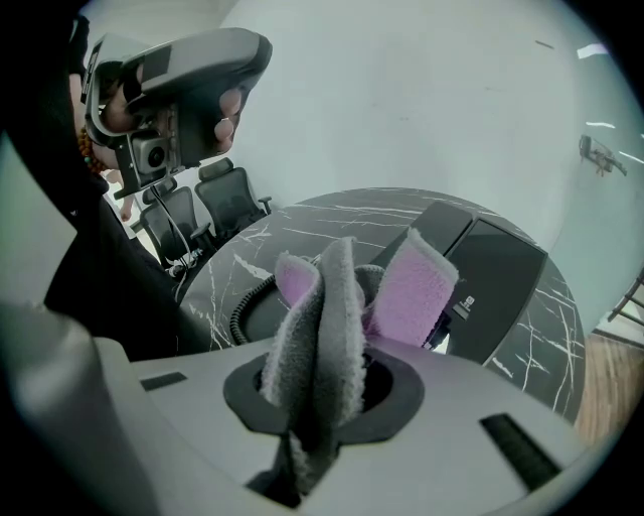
Pixel column 249, row 136 is how far from the camera?
a: 3342 millimetres b: 1868 millimetres c: 5979 millimetres d: 1044 millimetres
d
What is the Euclidean distance between the round dark table at column 303, row 224 and pixel column 341, row 198?
a: 444 millimetres b: 888 millimetres c: 111 millimetres d: 222 millimetres
d
Which one is more in the foreground, the round dark table at column 303, row 224 or pixel column 267, row 170?
a: the round dark table at column 303, row 224 b: pixel column 267, row 170
a
Where along the depth axis is pixel column 436, row 172, counting from the camera?
a: 827 millimetres b: 530 millimetres
b
Say which is more distant from the camera: pixel column 401, row 134 or pixel column 197, row 297.
a: pixel column 197, row 297 b: pixel column 401, row 134
b
Please tell me the depth of pixel column 341, row 198 as seen from the camera.
a: 278 millimetres b: 538 millimetres
b
